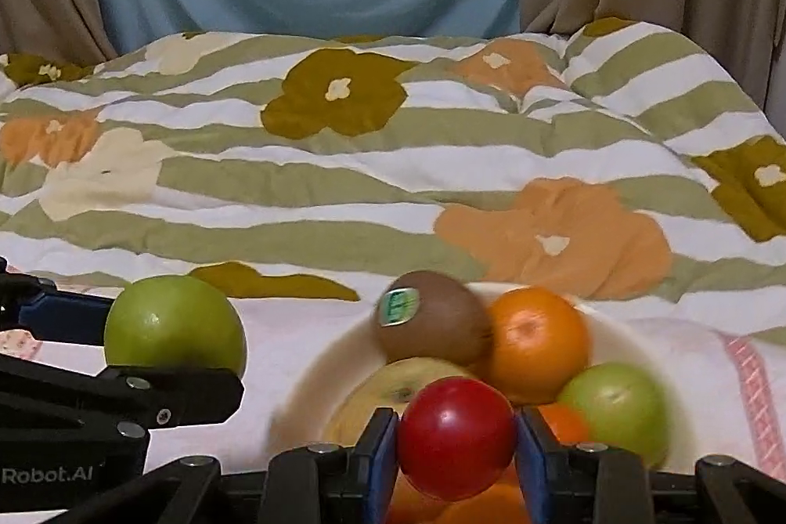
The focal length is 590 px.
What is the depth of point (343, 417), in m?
0.231
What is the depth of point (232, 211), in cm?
75.4
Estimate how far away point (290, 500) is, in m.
0.081
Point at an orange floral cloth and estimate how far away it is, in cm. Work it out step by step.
Position in the image: (567, 234)
Edges: (441, 213), (672, 255)
Apparent size = √((672 - 441)² + (255 - 213)²) = 235 px
Actual size ≈ 28.6 cm
Depth = focal length · actual size / apparent size = 590 · 28.6 / 235 = 71.8 cm
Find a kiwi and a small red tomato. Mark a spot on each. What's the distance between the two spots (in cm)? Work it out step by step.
Kiwi: at (428, 312), depth ≈ 26.5 cm
Small red tomato: at (459, 432), depth ≈ 12.9 cm
Offset across the image ≈ 2.4 cm
Depth offset = 26.5 - 12.9 = 13.6 cm
Distance = √(offset across the image² + depth offset²) = √(2.4² + 13.6²) = 13.8 cm
